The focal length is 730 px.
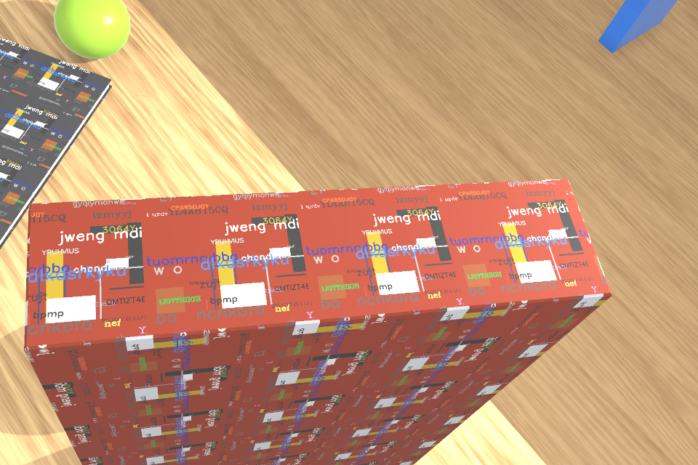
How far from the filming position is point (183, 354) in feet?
0.791

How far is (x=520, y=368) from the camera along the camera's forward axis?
1.082 ft

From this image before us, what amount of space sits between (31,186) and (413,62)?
158.0cm

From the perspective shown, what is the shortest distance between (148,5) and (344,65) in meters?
0.536

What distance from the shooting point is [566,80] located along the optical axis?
209.3 cm

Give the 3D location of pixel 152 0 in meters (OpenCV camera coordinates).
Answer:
(-0.520, -0.614, 1.938)

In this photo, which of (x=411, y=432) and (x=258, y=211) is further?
(x=411, y=432)

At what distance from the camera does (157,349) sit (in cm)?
23.3

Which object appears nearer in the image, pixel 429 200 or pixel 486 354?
pixel 429 200

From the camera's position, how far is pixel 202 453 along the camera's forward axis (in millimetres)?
363

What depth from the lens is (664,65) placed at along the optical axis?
2.207m

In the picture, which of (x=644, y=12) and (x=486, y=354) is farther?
(x=644, y=12)

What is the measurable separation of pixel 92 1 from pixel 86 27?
0.073 ft

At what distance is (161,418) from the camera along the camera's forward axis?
0.978 ft

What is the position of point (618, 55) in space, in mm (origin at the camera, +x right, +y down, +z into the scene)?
(804, -529, 2190)

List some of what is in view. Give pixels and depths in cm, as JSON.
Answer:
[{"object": "box", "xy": [297, 317], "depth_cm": 23.6}]

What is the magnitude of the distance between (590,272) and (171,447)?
204mm

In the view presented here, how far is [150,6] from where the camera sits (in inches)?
75.84
